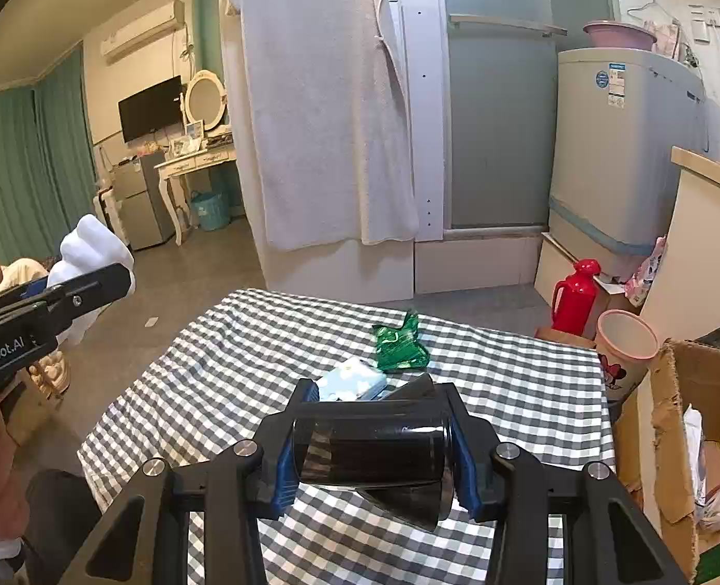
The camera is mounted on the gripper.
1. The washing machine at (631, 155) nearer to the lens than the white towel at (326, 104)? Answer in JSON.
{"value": true}
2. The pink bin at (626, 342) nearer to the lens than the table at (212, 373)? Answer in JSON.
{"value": false}
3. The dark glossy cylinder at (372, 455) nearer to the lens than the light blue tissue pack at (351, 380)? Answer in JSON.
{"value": true}
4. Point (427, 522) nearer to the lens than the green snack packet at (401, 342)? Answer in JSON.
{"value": true}
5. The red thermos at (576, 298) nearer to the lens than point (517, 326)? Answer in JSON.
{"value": true}
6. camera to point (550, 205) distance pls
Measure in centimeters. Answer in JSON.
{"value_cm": 110.6}
